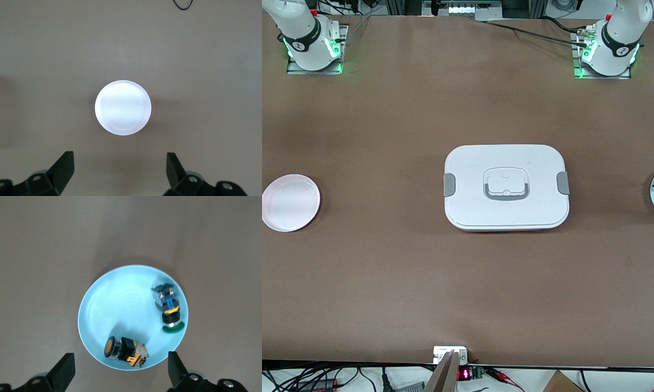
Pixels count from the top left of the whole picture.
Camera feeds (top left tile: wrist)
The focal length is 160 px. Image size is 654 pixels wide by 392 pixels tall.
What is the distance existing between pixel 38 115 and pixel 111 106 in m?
0.254

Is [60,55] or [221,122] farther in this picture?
[221,122]

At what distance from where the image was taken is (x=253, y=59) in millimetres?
526

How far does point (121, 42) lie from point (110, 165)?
426 mm

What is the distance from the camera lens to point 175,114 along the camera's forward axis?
54.6 centimetres

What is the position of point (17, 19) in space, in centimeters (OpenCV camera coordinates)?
(-36.0, -25.0, 49.4)

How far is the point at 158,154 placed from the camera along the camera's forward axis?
0.564 meters

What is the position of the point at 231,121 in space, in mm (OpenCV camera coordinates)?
(351, 81, 554)

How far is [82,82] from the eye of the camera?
1.721 feet

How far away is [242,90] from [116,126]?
45.0 centimetres

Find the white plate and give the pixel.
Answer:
(123, 107)

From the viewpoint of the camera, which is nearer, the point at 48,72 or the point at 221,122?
the point at 48,72

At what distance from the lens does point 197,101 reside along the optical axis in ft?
1.777

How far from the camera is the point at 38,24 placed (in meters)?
0.497

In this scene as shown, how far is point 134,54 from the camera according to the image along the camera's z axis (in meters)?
0.516

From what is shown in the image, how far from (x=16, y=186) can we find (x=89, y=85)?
17.30 inches

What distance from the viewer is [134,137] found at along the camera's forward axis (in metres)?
0.554

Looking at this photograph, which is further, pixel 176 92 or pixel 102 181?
pixel 102 181
